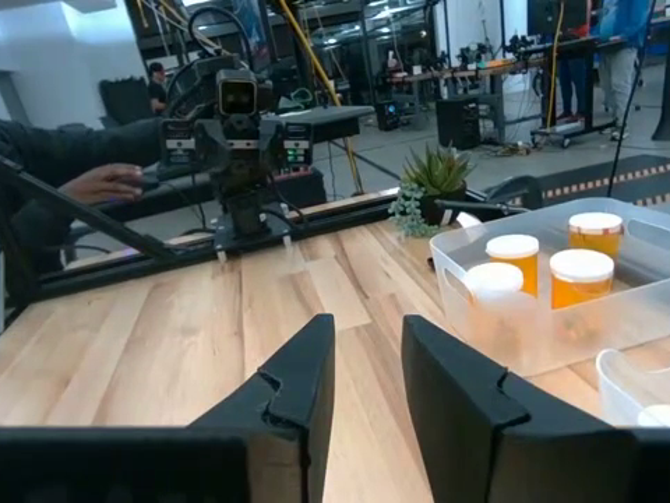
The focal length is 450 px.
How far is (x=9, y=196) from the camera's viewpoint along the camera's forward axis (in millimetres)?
672

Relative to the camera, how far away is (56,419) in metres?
0.407

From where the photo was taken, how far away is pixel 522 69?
4.127m

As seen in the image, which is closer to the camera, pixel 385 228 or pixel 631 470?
pixel 631 470

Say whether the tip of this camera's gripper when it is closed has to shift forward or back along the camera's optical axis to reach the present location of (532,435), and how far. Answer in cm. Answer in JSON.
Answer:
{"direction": "back", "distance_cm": 5.4}

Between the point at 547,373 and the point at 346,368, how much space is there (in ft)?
0.541

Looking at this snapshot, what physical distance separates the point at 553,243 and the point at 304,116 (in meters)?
0.964

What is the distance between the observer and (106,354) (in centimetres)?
50.3

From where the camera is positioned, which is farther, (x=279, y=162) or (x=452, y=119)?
(x=452, y=119)

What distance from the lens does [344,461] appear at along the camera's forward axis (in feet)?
1.008

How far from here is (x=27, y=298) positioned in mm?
688

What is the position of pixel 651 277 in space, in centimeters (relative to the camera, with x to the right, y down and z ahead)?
(29.3, 2.4, 41.5)

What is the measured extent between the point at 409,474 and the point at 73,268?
0.689 metres

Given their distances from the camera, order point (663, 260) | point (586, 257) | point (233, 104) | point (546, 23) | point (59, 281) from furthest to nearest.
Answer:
point (546, 23) → point (59, 281) → point (233, 104) → point (663, 260) → point (586, 257)

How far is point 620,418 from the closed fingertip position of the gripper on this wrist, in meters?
0.197

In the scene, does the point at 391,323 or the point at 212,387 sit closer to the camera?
the point at 212,387

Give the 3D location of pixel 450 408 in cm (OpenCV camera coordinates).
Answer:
(1.9, 2.6, 7.5)

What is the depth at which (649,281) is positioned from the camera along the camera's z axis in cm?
41.8

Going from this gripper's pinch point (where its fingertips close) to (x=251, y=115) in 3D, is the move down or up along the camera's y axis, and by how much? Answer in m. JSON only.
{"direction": "up", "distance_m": 0.188}

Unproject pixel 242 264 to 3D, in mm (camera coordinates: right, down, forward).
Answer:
(-141, 20, 687)

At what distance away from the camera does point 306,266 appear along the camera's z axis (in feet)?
2.109

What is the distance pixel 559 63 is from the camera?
411.6cm

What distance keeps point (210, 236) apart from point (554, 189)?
3.145m

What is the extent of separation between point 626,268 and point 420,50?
462.9 cm

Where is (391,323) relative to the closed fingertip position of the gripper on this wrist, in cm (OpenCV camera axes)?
(4.8, 5.4, 35.2)

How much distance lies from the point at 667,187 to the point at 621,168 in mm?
481

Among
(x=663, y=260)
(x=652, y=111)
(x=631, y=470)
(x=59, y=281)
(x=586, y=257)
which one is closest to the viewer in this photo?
(x=631, y=470)
